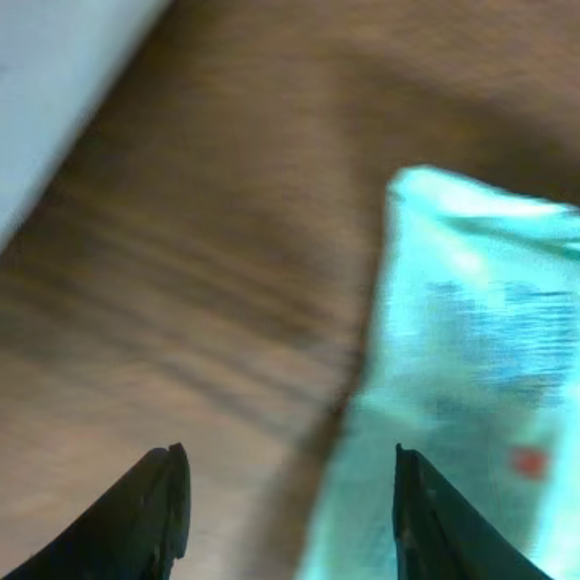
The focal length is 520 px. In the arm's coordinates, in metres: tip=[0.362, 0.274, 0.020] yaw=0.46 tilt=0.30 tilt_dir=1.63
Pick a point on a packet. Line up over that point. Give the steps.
Packet: pixel (563, 339)
Spot straight below the gripper: (262, 419)
Gap right in the image ≈ 0.064 m
Gap up in the image ≈ 0.021 m
Image right, in the arm's axes = (cos(yaw), sin(yaw)) = (cos(0.46), sin(0.46)) = (0.896, 0.444)
Image up, in the arm's axes = (-sin(yaw), cos(yaw)) = (-0.444, 0.896)
Move = gap right × image right + gap up × image up = 0.064 × (0.896, 0.444) + 0.021 × (-0.444, 0.896) = (0.048, 0.047) m
New position = tip + move = (0.362, 0.274) + (0.048, 0.047) = (0.410, 0.321) m
Distance to move = √(0.048² + 0.047²) = 0.067 m
Lined up before moving (within 0.02 m)? 0.067 ≥ 0.02, so no
